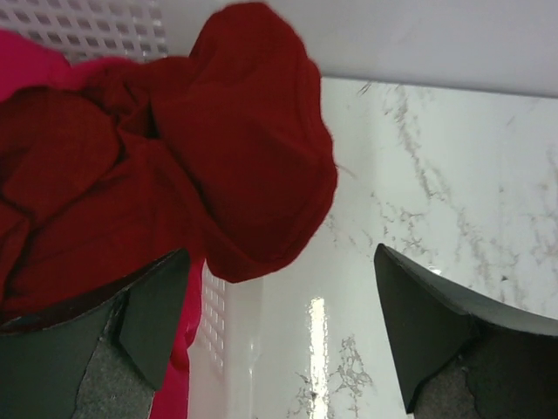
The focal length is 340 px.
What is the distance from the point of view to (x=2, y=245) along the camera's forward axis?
0.201 m

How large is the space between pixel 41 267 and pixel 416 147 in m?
0.300

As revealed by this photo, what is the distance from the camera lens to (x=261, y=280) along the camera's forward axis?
0.274 meters

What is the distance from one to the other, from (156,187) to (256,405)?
0.643 ft

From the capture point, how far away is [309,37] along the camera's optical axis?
23.8 centimetres

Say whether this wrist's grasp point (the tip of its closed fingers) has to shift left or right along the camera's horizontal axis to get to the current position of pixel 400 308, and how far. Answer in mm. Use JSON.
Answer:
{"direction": "right", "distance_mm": 41}

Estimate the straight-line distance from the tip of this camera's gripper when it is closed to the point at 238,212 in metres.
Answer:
0.026

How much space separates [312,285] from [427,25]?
0.673 ft

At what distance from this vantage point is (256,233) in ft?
0.497

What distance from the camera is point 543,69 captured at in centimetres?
28.0

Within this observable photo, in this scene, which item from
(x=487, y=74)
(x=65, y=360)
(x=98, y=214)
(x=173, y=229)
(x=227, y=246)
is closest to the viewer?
(x=65, y=360)

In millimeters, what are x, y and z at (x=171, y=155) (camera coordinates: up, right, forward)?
(27, -55, 167)

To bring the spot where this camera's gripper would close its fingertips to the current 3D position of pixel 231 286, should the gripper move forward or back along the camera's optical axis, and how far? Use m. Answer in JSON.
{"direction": "forward", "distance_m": 0.120}

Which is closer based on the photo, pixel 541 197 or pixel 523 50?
pixel 523 50

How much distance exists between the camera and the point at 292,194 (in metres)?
0.157

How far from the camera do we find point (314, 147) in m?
0.166

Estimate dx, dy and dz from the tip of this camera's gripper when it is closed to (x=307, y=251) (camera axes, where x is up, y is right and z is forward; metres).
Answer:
(-0.015, 0.021, 0.132)

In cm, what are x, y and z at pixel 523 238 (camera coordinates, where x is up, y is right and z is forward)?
(-2.6, 22.8, 32.1)

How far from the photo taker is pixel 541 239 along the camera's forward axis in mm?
325

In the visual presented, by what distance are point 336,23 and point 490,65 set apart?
14.4 cm

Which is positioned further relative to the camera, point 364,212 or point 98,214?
point 364,212

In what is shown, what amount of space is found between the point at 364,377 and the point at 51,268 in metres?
0.253

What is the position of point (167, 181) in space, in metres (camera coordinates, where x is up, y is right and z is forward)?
(0.015, -0.058, 0.169)

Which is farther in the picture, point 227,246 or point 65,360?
point 227,246

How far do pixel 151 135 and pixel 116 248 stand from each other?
0.270 feet

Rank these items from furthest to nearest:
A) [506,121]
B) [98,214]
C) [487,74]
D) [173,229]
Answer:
[506,121] → [487,74] → [98,214] → [173,229]

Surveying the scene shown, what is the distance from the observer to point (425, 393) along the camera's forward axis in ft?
0.314
